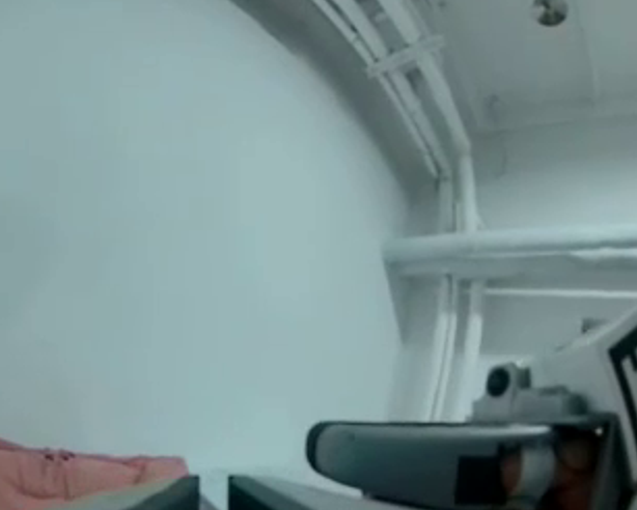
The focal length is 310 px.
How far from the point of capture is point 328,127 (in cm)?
179.0

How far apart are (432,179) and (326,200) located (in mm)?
1186

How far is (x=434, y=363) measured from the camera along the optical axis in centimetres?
197.8

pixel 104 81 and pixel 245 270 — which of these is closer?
pixel 104 81

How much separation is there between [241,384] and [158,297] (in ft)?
1.551

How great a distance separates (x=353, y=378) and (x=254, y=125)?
1.395 meters

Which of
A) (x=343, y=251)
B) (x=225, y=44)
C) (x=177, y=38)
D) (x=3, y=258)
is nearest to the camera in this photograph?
(x=3, y=258)

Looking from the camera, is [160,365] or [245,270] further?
[245,270]

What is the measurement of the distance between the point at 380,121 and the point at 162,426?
2.419 meters

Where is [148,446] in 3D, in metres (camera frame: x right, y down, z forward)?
(-0.483, 0.579, 0.719)

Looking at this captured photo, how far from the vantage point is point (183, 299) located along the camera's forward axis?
913mm

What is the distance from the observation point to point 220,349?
100.7 centimetres

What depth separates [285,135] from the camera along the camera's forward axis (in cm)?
146.0

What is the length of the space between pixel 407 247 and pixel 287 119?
1071 millimetres

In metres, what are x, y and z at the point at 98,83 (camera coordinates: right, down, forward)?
(-0.611, -0.573, 0.772)

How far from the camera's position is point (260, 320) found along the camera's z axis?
3.874 ft

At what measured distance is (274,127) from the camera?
141.1 cm

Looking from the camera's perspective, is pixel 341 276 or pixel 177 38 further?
pixel 341 276

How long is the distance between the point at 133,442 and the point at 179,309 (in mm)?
447

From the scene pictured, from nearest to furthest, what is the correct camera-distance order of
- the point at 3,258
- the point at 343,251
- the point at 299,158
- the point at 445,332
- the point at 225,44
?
the point at 3,258 < the point at 225,44 < the point at 299,158 < the point at 343,251 < the point at 445,332

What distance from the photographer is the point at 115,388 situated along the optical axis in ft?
2.214

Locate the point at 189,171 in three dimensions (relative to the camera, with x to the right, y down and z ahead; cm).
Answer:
(-41.4, -30.1, 100.5)

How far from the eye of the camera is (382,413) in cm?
207.3
